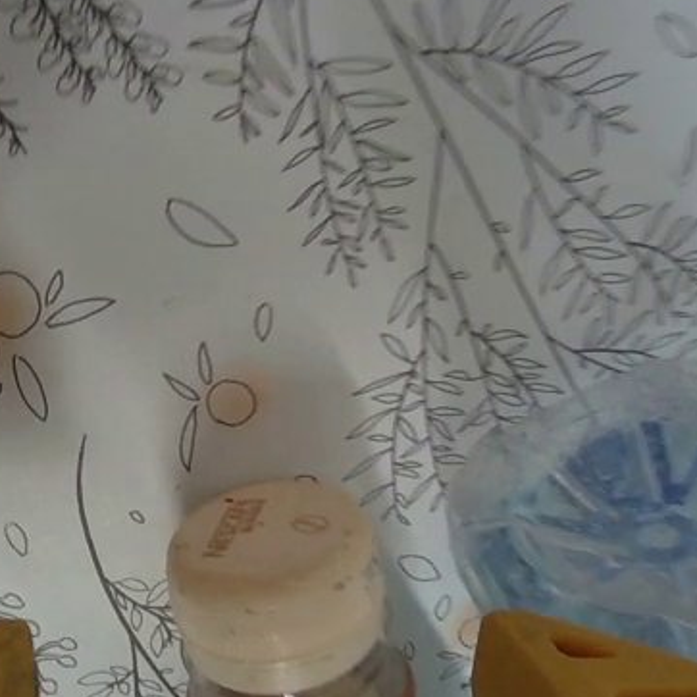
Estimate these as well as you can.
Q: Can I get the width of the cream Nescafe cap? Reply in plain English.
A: Width-wise, the cream Nescafe cap comes in at 3.0 centimetres.
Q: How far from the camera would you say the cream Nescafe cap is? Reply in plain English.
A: The z-distance from the camera to the cream Nescafe cap is 10.5 centimetres.
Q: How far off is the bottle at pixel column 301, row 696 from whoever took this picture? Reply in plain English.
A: The bottle at pixel column 301, row 696 has a depth from the camera of 10.6 centimetres.
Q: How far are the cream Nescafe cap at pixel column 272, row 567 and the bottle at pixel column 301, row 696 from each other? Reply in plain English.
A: A string stretched from the cream Nescafe cap at pixel column 272, row 567 to the bottle at pixel column 301, row 696 would measure 1.9 centimetres.
